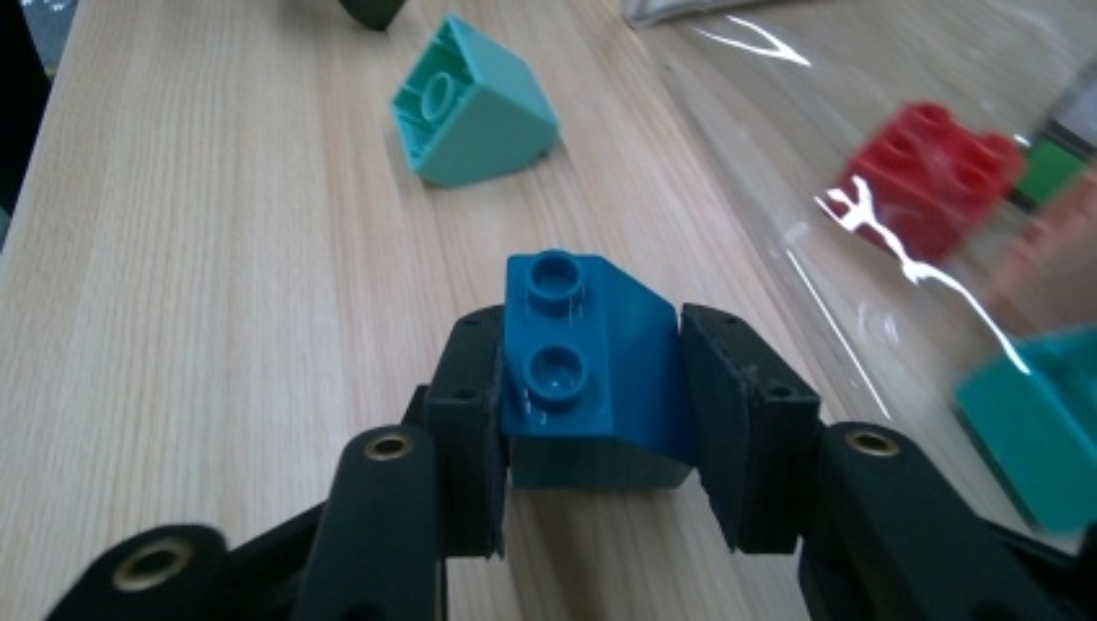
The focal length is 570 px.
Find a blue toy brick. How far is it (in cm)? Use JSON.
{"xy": [474, 115], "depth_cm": 14.0}
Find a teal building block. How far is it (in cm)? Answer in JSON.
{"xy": [1031, 410], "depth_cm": 10.3}
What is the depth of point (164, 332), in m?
0.133
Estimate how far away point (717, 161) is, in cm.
16.3
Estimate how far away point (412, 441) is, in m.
0.067
